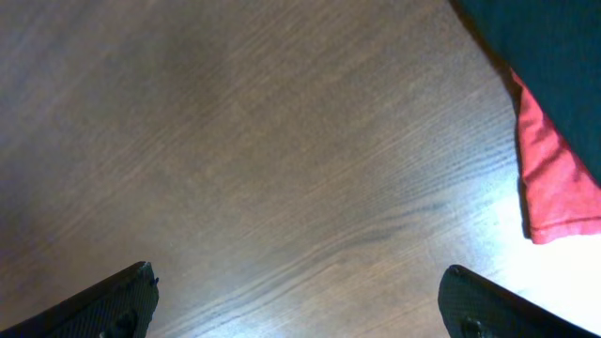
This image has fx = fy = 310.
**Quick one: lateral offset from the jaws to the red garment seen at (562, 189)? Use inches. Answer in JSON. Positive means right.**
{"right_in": 7.8}

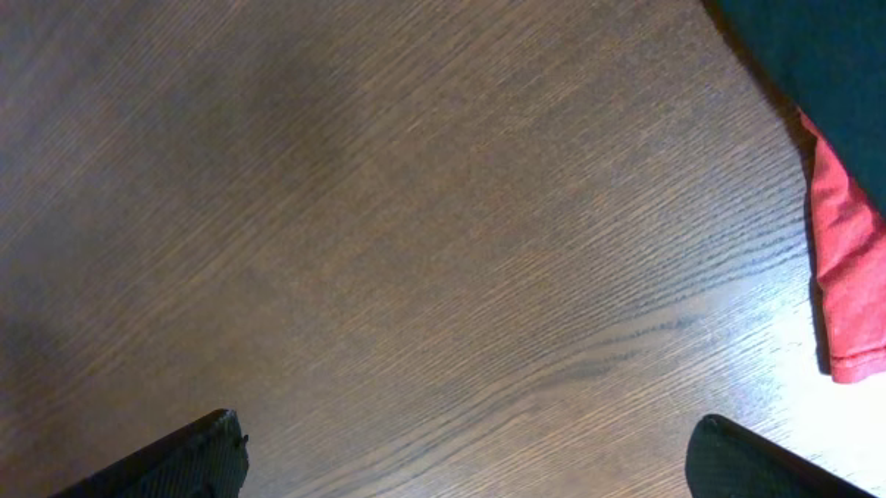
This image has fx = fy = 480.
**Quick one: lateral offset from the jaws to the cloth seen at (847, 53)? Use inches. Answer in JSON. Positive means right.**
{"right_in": 6.4}

